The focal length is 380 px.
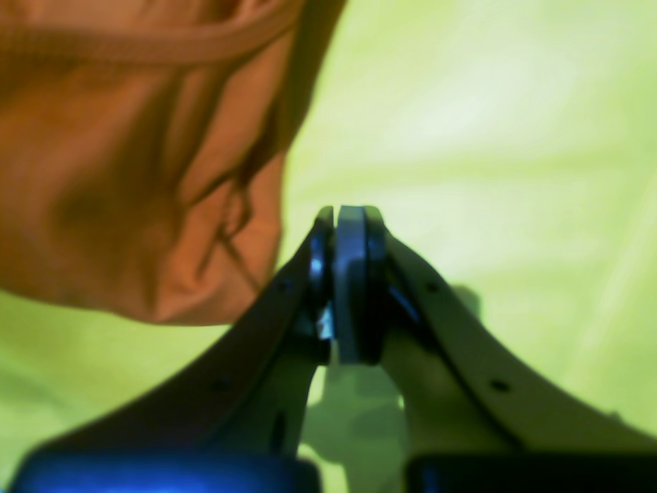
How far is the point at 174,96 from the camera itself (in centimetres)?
16.4

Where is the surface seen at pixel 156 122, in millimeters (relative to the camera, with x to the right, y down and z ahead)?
(-73, -53, 165)

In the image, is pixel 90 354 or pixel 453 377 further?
pixel 90 354

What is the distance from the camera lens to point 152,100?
6.43 inches

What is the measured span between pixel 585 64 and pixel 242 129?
15.9 cm

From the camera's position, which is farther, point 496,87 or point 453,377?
point 496,87

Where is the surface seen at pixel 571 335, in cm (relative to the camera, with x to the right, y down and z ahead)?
(11.0, 4.0, 16.2)

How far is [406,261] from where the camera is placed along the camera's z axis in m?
0.093

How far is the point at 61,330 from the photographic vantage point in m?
0.170

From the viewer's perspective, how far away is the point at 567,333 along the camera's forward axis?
162 millimetres

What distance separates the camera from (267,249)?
16.6 cm

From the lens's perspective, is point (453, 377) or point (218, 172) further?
point (218, 172)

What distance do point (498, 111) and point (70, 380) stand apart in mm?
223

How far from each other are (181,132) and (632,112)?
8.04 inches

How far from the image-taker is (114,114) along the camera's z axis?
0.538ft

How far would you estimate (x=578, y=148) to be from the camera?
163 mm

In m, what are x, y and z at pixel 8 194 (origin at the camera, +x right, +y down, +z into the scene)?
(-0.133, -0.022, 0.165)

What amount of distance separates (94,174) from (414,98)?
0.141 meters

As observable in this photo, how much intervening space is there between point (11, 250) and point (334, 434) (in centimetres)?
15.9

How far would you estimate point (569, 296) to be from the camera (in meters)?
0.162

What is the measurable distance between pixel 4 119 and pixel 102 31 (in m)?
0.056
